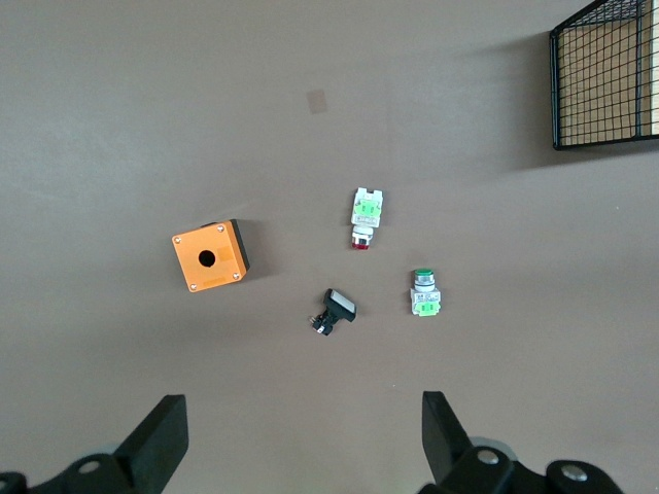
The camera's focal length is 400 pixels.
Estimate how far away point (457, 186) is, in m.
0.56
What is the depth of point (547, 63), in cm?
53.3
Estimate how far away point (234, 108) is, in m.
0.54
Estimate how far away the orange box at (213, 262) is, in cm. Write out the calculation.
Actual size ≈ 7.6 cm
Edges: (202, 227), (220, 284)
Size in the image = √((220 - 202)² + (284 - 227)²) = 60 px
Distance = focal length · actual size / size in the image = 400 · 7.6 / 60 = 50.7 cm
